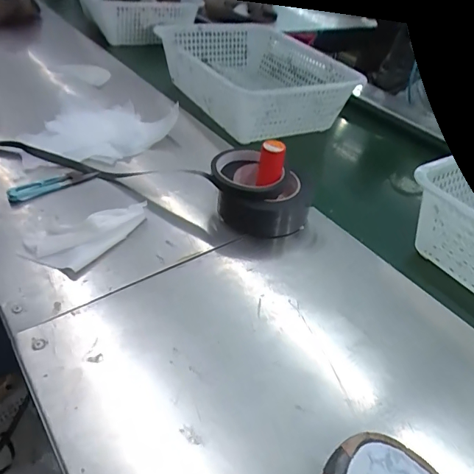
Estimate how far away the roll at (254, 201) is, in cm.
55.2
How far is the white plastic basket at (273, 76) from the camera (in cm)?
88.3
